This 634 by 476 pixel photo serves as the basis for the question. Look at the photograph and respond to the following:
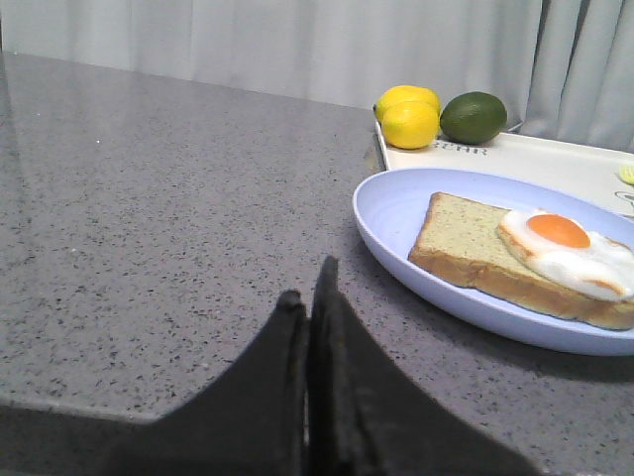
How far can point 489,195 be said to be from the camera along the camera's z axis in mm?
424

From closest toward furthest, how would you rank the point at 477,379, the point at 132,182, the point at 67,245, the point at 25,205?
the point at 477,379 → the point at 67,245 → the point at 25,205 → the point at 132,182

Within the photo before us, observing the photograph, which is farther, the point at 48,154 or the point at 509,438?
the point at 48,154

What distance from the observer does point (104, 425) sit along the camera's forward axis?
0.593ft

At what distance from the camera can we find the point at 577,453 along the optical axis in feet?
0.65

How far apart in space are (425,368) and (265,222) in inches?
6.41

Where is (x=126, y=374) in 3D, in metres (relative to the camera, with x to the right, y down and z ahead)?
(-0.079, 0.065, 0.202)

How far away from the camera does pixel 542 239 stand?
0.31 meters

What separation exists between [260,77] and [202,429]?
29.20 inches

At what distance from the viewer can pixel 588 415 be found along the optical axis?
21.9 cm

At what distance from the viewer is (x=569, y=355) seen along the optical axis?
25.9 centimetres

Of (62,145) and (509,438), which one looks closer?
(509,438)

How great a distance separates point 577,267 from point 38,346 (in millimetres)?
278

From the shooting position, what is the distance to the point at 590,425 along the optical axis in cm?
21.3

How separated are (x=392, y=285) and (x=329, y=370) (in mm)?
212

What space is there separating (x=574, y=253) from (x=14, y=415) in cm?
29.4

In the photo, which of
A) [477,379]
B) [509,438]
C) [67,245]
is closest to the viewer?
[509,438]

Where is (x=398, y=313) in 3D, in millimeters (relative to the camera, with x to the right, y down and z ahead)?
(45, 54, 270)

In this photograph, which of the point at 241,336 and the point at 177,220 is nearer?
the point at 241,336

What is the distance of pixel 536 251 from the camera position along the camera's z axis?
0.29 m

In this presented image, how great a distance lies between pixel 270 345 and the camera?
0.09 metres

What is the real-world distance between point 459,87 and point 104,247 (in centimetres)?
62.4

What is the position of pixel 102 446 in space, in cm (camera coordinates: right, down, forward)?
(-7.9, 8.5, 18.0)
